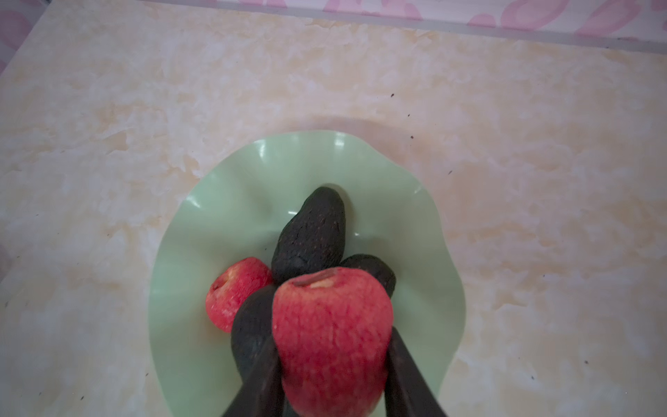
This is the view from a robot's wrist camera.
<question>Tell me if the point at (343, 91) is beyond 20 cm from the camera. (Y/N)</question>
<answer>Y</answer>
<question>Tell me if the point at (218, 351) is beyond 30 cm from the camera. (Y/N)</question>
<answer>N</answer>
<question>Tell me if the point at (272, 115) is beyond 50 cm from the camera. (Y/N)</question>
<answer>N</answer>
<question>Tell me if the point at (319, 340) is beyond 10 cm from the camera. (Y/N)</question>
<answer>N</answer>
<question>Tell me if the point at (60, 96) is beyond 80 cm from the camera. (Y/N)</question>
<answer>N</answer>
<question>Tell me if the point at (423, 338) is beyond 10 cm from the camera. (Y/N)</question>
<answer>Y</answer>
